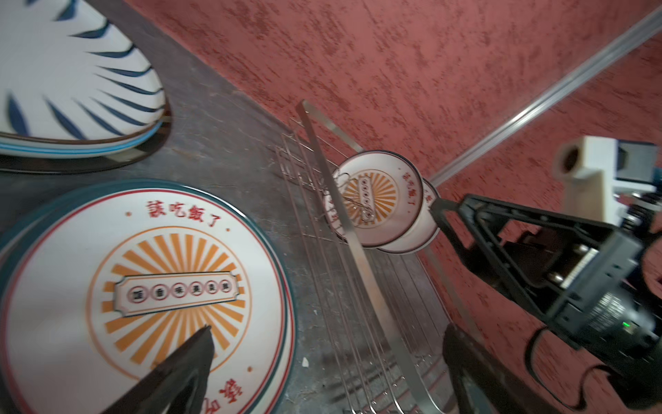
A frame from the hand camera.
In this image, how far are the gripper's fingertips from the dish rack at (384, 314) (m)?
About 0.126 meters
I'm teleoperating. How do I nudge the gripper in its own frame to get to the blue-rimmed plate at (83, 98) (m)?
0.202 meters to the left, 0.076 meters up and 0.152 meters forward
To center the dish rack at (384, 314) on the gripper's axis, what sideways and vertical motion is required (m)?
0.051 meters to the right and 0.083 meters down
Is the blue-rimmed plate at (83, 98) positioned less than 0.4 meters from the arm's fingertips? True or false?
True
